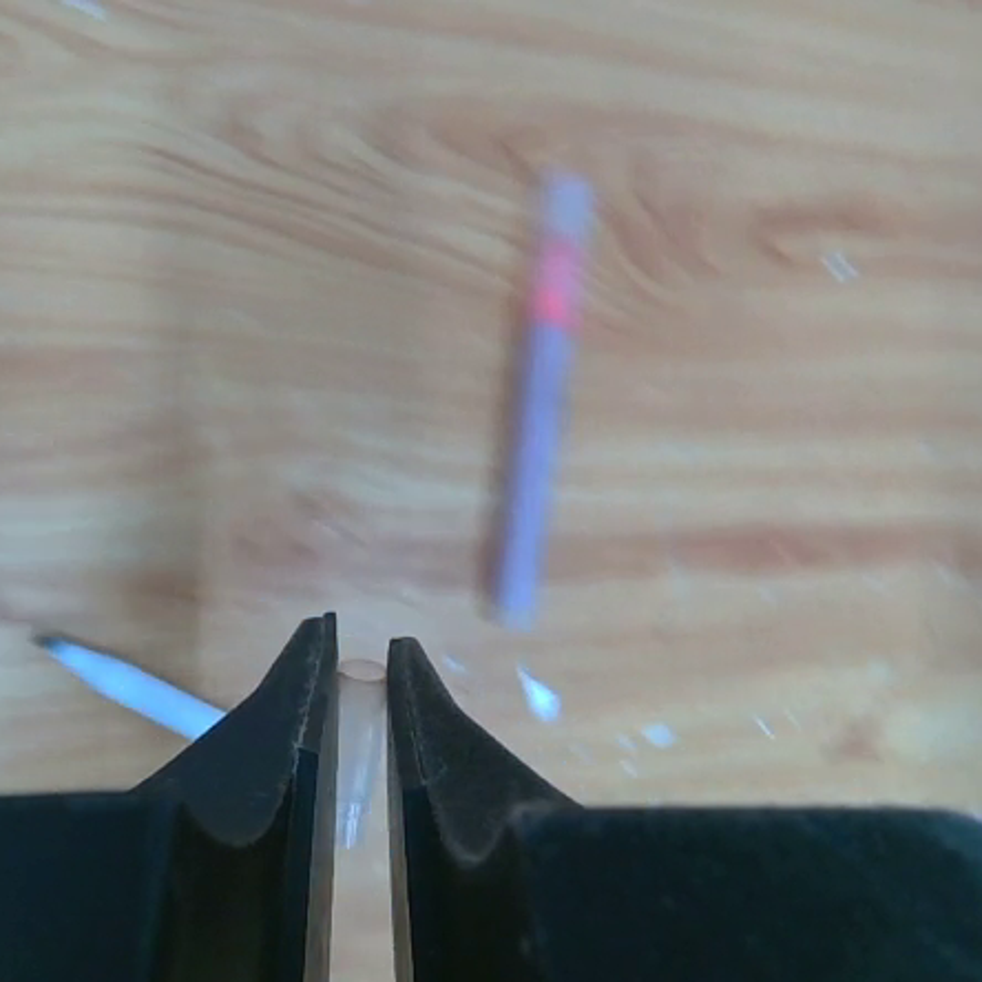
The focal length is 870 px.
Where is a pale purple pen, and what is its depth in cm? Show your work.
Position in the image: (567, 197)
Opposite edges: (514, 627), (572, 175)
Apparent size = √((572 − 514)² + (627 − 175)²) = 456 px
Real size ≈ 12.2 cm
Depth = focal length × real size / apparent size = 870 × 12.2 / 456 = 23.3 cm
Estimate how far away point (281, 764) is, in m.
0.09
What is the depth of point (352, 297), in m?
0.22
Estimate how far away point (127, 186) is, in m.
0.20
